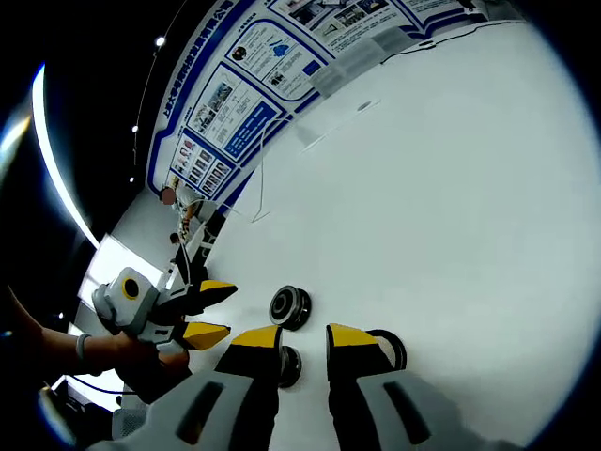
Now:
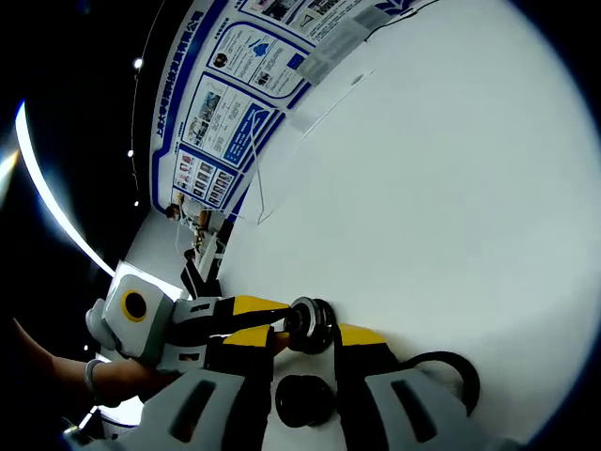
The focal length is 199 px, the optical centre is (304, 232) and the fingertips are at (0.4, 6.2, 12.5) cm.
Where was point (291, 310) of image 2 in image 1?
[278, 294]
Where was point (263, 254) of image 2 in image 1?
[255, 249]
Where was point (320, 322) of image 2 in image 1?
[298, 307]
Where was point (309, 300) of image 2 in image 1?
[293, 288]
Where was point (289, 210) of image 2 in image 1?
[285, 215]
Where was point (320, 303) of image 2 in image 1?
[301, 292]
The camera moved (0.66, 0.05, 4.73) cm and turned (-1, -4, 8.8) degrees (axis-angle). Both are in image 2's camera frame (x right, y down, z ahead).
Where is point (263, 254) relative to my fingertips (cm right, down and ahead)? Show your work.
In image 1: (255, 249)
Lens distortion: small
Without the rotation = (255, 249) rotated by (1, 4, -8.8) degrees = (272, 251)
Shift in x = 272 − 263 = 9 px, too small to triangulate
Estimated depth ≈ 31.8 cm
Right of the camera = (x − centre x) × depth ÷ focal length = (263 − 304) × 31.8 ÷ 199 = -6.6 cm
Down from the camera = (y − centre y) × depth ÷ focal length = (254 − 232) × 31.8 ÷ 199 = 3.5 cm
From the fingertips = (right, down, depth) − fingertips = (-6.6, 3.5, 31.8) − (0.4, 6.2, 12.5) = (-7.0, -2.7, 19.3) cm
Between the fingers? no
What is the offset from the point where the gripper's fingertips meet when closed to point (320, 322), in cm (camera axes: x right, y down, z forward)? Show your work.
In image 1: (298, 307)
Lens distortion: too large to triangulate
Estimated depth ≈ 12.0 cm
Right of the camera ≈ 1.0 cm
Down from the camera ≈ 5.9 cm
From the fingertips = (right, down, depth) − fingertips = (1.0, 5.9, 12.0) − (0.4, 6.2, 12.5) = (0.6, -0.3, -0.5) cm
Between the fingers? yes
